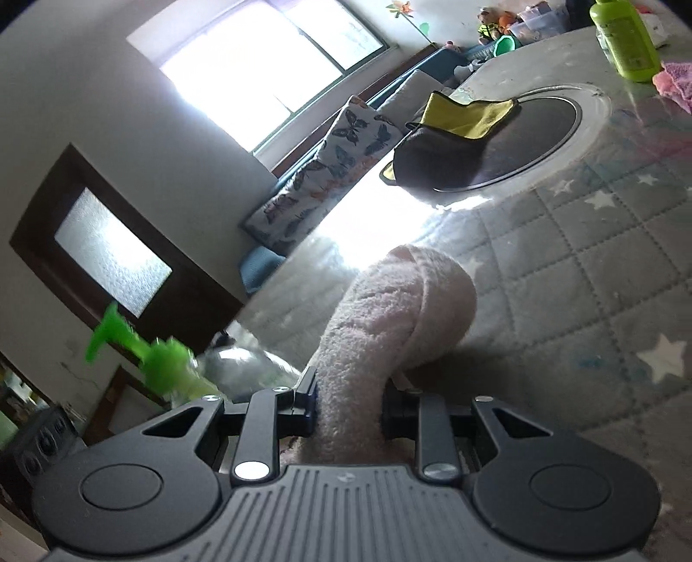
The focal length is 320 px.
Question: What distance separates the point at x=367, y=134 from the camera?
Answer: 6.0ft

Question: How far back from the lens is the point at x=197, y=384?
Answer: 0.5ft

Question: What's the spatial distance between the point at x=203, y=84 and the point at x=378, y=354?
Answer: 10.1ft

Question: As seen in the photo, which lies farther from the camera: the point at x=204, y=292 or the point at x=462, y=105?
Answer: the point at x=204, y=292

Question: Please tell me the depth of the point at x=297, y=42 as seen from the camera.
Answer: 7.7ft

